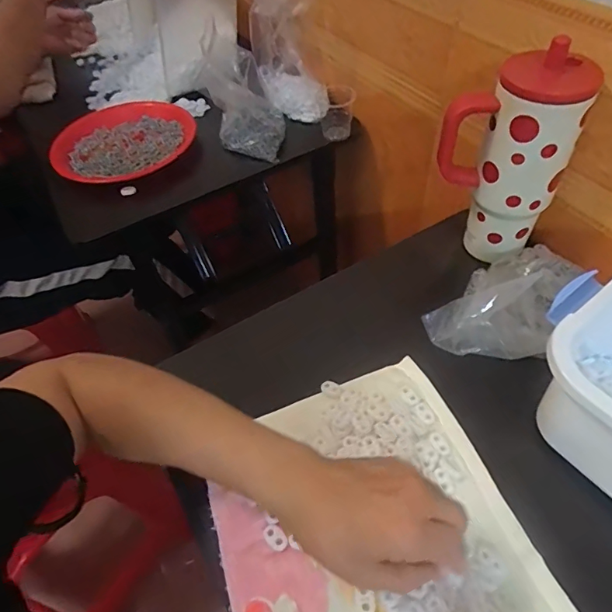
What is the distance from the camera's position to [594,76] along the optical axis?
0.411 meters

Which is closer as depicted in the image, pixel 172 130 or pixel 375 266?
pixel 375 266

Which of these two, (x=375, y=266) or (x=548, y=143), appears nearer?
(x=548, y=143)

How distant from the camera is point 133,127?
0.850m

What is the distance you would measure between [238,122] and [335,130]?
163mm

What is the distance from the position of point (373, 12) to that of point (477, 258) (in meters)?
0.552

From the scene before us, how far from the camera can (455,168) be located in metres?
0.499

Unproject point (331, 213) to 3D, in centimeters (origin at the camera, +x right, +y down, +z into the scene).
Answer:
(5.3, -19.2, 96.2)

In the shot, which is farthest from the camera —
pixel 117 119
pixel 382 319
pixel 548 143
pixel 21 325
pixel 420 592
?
pixel 21 325

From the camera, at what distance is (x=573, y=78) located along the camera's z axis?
1.362 ft

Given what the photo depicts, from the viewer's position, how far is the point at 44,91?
101.0cm

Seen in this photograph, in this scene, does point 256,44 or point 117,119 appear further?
point 117,119

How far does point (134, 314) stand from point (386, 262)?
82.0 cm

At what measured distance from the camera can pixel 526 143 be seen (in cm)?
43.2

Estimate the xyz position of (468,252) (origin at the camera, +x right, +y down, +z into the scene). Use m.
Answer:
(0.202, -0.067, 0.573)

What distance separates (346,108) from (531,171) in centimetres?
38.5

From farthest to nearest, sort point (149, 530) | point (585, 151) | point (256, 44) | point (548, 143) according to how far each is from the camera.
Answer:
point (149, 530)
point (256, 44)
point (585, 151)
point (548, 143)

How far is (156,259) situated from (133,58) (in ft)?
1.554

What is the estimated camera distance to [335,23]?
81.8 cm

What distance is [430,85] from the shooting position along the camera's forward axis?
2.106 feet

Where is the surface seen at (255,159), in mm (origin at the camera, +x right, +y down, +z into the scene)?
(-82, -241, 761)

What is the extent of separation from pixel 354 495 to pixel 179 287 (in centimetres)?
93.3

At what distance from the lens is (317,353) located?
0.579 meters
